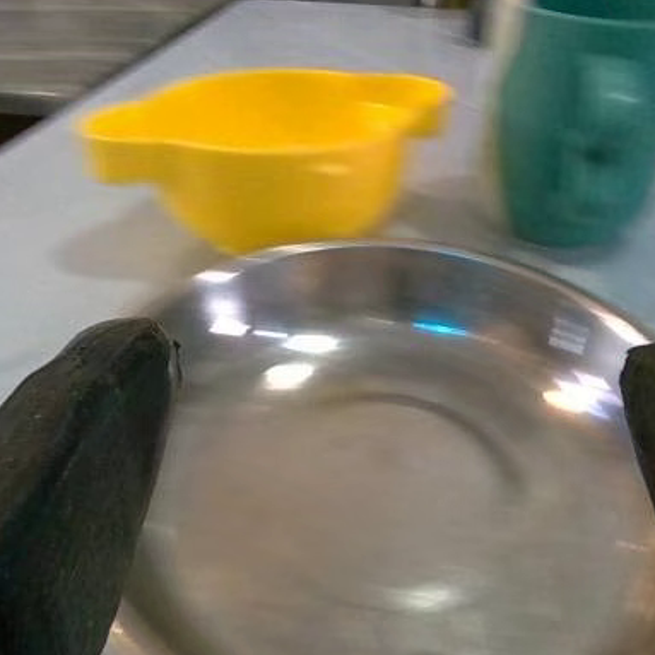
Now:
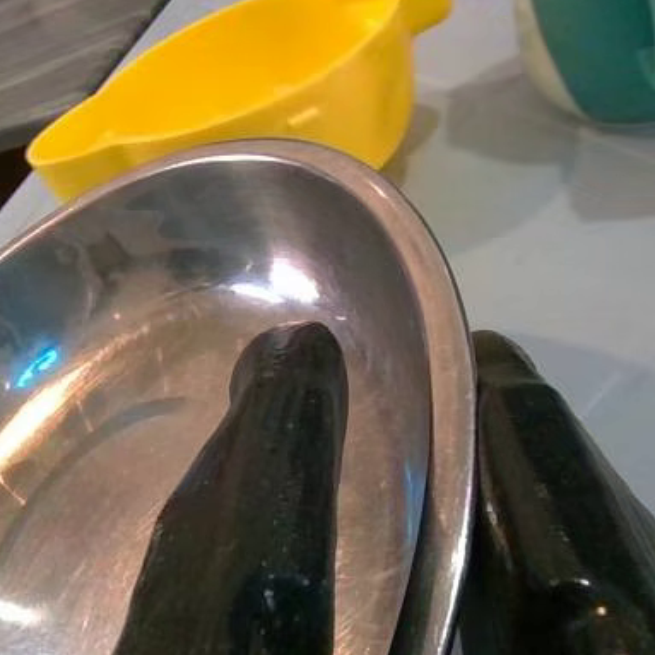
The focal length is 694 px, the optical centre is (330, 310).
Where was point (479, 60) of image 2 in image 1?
[436, 171]
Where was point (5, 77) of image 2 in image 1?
[5, 51]
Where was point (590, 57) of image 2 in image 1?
[526, 187]
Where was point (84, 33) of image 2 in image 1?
[90, 39]
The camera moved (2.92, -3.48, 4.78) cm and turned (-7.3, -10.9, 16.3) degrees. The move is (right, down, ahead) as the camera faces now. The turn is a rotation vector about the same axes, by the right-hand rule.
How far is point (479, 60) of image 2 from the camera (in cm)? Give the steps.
Same point in image 1: (436, 171)
Lens distortion: small
With the camera's turn undone = (436, 171) rotated by (7.3, 10.9, -16.3) degrees = (521, 22)
Shift in x = 521 − 479 = 42 px
Pixels from centre = 521 − 330 = 191 px
Depth = (focal length × move right − pixels from centre × move ahead) / shift = (694 × 2.92 − 191 × 4.78) / 42 = (2026.48 − 912.98) / 42 = 1113.5 / 42 = 26.5 cm
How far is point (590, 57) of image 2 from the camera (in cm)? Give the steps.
Same point in image 1: (526, 187)
Lens distortion: small
With the camera's turn undone = (526, 187) rotated by (7.3, 10.9, -16.3) degrees = (625, 5)
Shift in y = 5 − 57 = -52 px
Pixels from centre = 5 − 310 = -305 px
Depth = (focal length × move down − pixels from centre × move ahead) / shift = (694 × (-3.48) − (-305) × 4.78) / (-52) = (-2415.12 − (-1457.9)) / (-52) = -957.22 / (-52) = 18.4 cm
